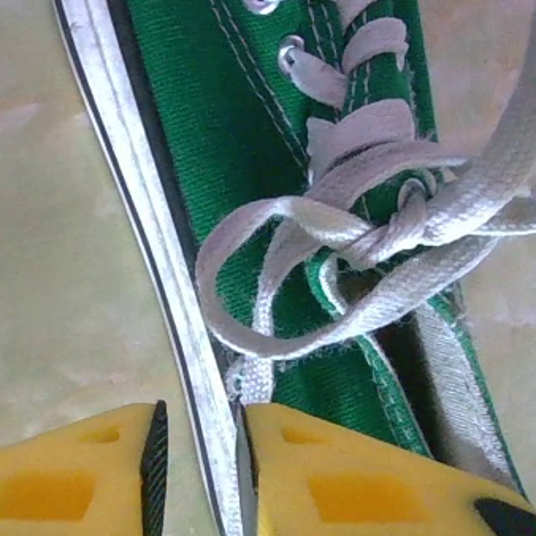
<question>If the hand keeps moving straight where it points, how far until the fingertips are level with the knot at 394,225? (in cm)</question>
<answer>2.1 cm</answer>
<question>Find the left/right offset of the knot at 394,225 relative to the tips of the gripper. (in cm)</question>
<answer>right: 3.2 cm</answer>
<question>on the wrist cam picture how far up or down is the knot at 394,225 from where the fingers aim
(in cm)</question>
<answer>up: 1.8 cm</answer>
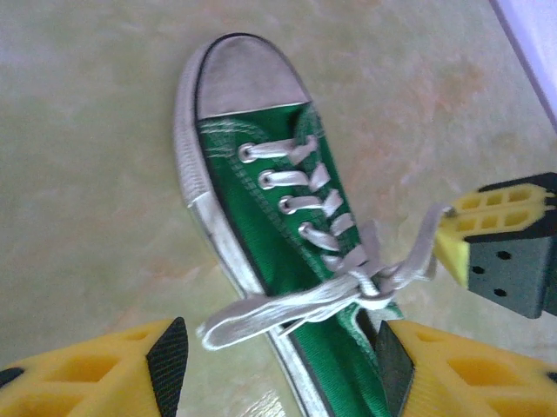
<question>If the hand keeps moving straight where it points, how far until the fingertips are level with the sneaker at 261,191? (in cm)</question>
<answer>9.2 cm</answer>
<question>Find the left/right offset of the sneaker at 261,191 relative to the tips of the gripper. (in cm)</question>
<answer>left: 1.2 cm</answer>
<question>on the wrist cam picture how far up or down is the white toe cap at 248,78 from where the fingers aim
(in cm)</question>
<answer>up: 4.4 cm</answer>
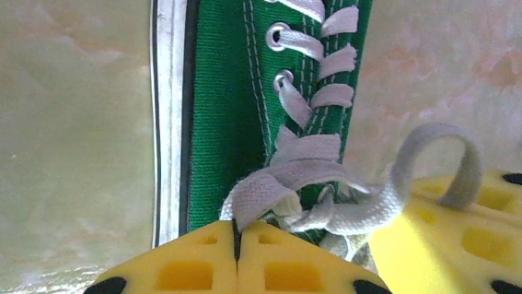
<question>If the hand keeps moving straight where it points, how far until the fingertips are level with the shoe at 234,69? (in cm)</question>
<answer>4.5 cm</answer>
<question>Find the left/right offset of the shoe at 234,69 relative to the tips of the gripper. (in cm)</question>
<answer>left: 0.2 cm</answer>
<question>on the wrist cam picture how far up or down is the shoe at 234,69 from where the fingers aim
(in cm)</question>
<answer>up: 2.3 cm</answer>
